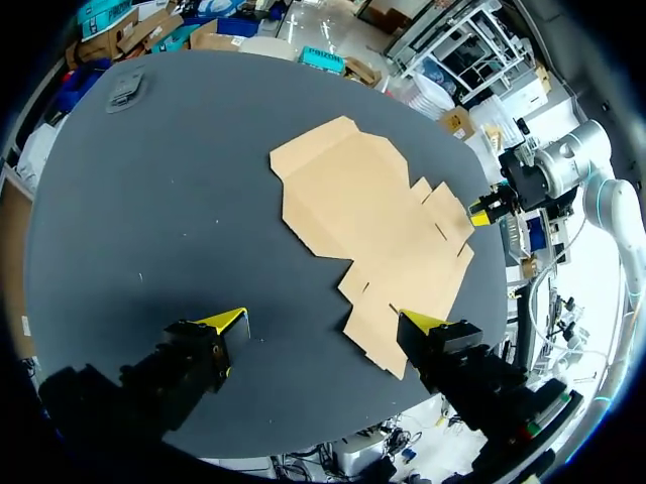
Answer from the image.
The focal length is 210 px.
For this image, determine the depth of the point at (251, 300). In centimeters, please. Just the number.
21.3
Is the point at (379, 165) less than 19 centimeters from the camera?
no
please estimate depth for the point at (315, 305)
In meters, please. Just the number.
0.240
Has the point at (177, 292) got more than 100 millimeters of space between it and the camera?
yes
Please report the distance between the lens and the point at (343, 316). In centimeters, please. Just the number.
25.1
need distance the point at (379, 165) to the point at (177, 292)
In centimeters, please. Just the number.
34.4
